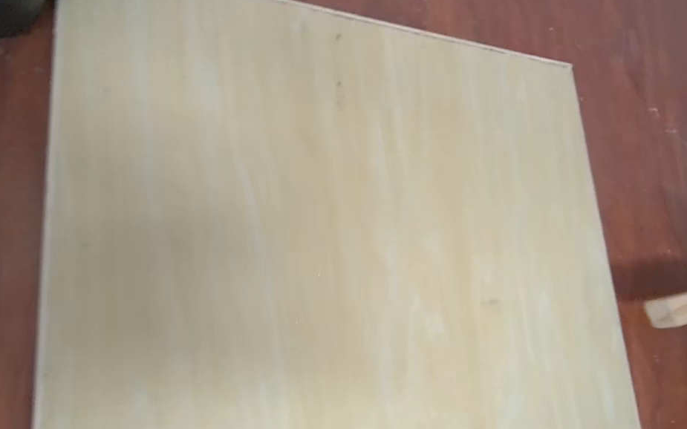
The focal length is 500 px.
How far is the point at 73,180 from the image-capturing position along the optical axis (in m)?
0.194

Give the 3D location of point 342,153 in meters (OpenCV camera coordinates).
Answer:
(-0.003, -0.028, 0.260)

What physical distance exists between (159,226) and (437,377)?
14.7 cm

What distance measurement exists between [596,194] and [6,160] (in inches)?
12.98

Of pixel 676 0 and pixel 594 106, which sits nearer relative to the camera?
pixel 594 106

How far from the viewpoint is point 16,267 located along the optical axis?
177 millimetres

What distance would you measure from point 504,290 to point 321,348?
0.370 ft

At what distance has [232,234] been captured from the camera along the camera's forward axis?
21.9 centimetres

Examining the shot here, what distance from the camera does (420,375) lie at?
24.2cm

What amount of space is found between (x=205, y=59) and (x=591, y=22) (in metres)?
0.293

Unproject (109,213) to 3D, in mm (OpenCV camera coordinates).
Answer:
(-98, 0, 197)

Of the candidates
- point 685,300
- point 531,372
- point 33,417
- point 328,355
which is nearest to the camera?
point 33,417

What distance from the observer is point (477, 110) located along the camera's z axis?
31.2 cm

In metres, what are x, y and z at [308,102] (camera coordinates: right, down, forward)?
(-0.020, -0.053, 0.260)

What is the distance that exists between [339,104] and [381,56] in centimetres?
4.2

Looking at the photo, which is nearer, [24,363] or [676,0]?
[24,363]

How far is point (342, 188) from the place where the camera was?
0.832 ft

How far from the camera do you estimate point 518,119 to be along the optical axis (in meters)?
0.325

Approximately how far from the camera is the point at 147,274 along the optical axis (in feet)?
0.645

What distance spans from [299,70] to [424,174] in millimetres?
84

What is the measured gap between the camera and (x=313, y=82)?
0.871 ft

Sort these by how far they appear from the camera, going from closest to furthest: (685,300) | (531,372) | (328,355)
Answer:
(328,355)
(531,372)
(685,300)

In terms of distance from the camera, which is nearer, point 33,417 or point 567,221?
point 33,417
